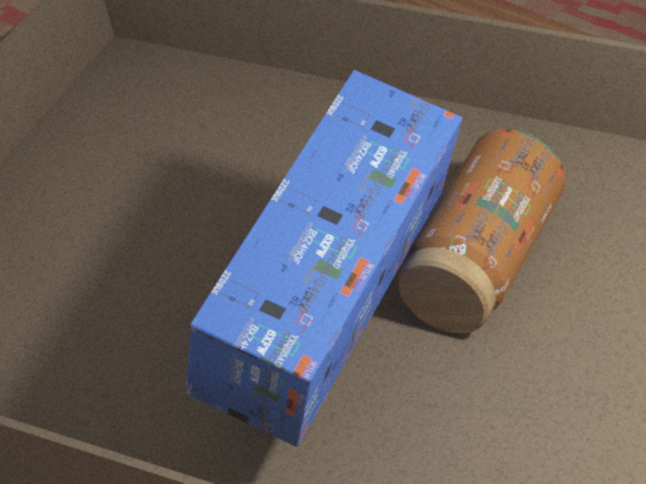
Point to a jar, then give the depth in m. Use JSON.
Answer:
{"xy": [481, 231], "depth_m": 0.964}

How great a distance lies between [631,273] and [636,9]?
1.40m

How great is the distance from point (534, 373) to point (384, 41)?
0.28m

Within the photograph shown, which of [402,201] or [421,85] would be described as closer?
[402,201]

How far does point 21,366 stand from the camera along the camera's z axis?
102.0 centimetres

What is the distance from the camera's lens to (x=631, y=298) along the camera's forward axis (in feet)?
3.25

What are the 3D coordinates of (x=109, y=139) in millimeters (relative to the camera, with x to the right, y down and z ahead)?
(-147, -70, 1168)

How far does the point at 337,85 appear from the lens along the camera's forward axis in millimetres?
1176

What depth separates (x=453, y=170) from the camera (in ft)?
3.59

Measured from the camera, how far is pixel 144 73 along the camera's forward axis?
121.9 centimetres

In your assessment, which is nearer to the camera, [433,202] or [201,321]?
[201,321]

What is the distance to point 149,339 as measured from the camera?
102.1 cm

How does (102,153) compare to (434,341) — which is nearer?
(434,341)

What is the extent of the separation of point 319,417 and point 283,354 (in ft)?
0.38

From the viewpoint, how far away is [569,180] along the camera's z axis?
1072mm

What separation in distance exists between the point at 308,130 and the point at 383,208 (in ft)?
0.81

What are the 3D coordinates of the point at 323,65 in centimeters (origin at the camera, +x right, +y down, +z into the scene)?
(0.0, -12.3, 117.8)

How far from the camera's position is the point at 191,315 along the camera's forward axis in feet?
3.38
